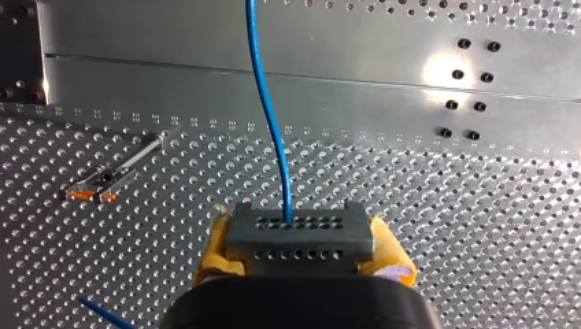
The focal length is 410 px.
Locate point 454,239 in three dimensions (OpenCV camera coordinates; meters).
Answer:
(0.188, 0.073, 0.481)

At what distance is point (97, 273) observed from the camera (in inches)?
19.29

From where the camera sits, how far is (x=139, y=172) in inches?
17.79

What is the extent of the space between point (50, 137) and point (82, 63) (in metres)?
0.089

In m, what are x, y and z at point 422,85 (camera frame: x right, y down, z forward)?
(0.135, -0.093, 0.428)

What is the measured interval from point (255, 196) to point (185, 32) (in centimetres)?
18.5

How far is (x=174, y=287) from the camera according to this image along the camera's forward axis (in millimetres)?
499

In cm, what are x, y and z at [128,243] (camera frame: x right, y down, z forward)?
(-19.0, 7.8, 47.8)

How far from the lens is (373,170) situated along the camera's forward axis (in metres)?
0.454

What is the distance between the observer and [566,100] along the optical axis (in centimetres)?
43.3

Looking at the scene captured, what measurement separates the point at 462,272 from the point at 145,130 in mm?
397

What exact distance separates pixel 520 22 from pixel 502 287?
30.2 cm

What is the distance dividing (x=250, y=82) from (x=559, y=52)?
314 millimetres

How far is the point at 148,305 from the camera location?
0.504m

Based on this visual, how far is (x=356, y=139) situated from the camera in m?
0.443

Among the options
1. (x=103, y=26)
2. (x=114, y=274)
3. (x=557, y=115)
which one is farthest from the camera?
(x=114, y=274)

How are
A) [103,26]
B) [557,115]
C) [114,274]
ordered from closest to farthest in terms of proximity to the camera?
[103,26] → [557,115] → [114,274]

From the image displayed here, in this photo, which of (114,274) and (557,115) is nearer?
(557,115)

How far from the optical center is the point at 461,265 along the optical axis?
0.492 metres

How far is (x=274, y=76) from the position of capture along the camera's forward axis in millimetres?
421

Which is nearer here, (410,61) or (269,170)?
(410,61)

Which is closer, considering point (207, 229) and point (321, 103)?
point (321, 103)
